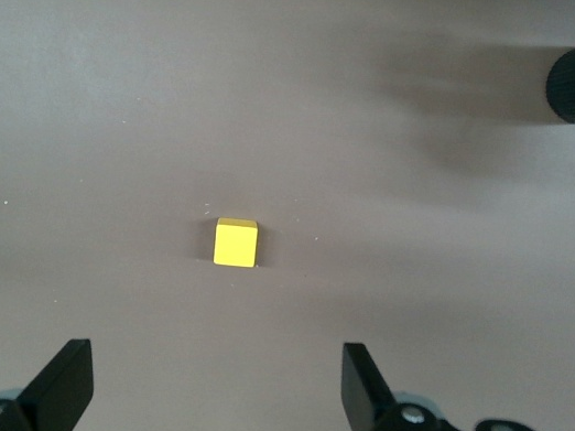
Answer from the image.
Q1. Are the gripper fingertips closer than 18cm to the yellow block? Return JSON.
A1. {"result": false}

